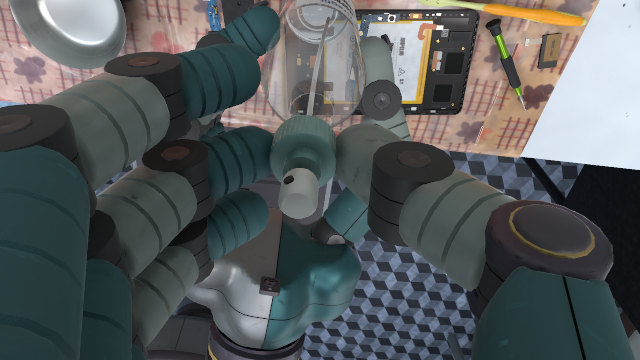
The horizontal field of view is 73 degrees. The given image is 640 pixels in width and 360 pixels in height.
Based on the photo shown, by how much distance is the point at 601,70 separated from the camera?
0.498 meters

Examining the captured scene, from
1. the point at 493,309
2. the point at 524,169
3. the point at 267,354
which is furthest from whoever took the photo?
the point at 524,169

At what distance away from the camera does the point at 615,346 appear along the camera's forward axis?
3.83 inches

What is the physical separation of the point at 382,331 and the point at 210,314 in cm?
125.0

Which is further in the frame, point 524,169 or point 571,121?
point 524,169

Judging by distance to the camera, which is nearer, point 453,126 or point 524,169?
point 453,126

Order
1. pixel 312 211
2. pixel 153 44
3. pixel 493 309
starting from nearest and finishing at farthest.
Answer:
1. pixel 493 309
2. pixel 312 211
3. pixel 153 44

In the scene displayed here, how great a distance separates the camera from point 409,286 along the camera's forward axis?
1798 mm

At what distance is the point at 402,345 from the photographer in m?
2.021

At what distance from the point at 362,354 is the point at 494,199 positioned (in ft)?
6.860

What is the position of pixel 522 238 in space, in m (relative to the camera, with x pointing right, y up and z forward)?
(0.058, -0.017, 0.125)

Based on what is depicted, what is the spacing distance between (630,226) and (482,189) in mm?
1006

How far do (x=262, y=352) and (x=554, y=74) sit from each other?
43.8 centimetres

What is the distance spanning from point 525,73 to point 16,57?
0.582 meters

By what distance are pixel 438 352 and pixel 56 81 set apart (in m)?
2.000

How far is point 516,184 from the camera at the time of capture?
1.509 m

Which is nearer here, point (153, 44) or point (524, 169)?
point (153, 44)

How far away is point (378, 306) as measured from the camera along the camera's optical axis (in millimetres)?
1868

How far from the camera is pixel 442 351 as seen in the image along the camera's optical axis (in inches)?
80.52

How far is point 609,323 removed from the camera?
0.337ft

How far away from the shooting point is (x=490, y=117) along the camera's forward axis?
20.94 inches

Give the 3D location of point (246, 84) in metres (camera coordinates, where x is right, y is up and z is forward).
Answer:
(-0.029, 0.038, 0.172)

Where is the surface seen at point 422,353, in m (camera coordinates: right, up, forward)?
(0.486, -0.823, 2.054)
